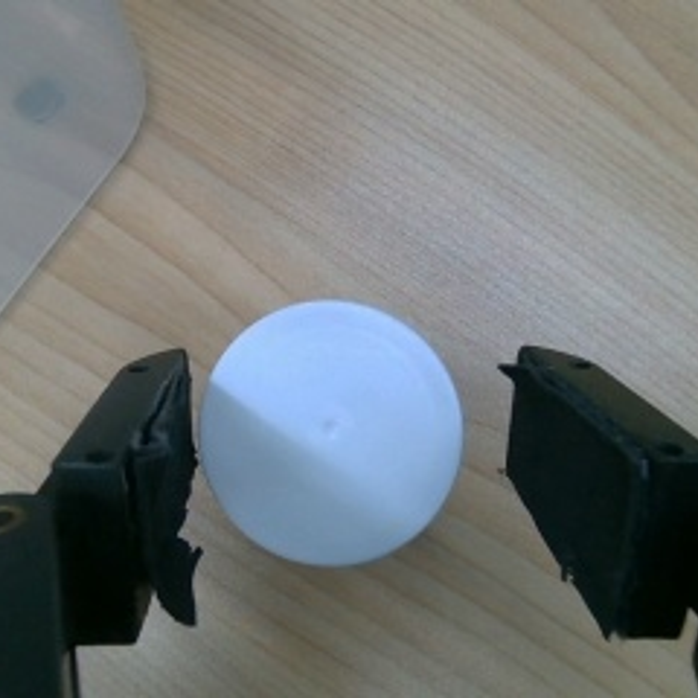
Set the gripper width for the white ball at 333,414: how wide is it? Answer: 3.9 cm
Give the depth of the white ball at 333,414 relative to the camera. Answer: 9.6 cm
